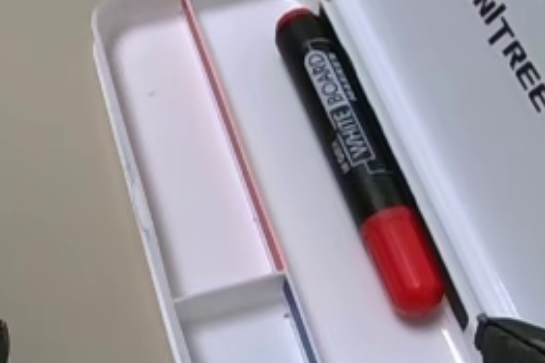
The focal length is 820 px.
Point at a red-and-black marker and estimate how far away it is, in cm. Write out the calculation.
Position in the image: (392, 231)
Edge pixels: (335, 173), (388, 150)
Size in the image = √((388 - 335)² + (173 - 150)²) = 58 px
Physical size ≈ 1.9 cm
Distance from the camera = focal length × physical size / size in the image = 820 × 1.9 / 58 = 26.9 cm
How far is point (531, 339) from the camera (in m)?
0.106
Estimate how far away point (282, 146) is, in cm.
28.2
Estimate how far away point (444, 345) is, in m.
0.247
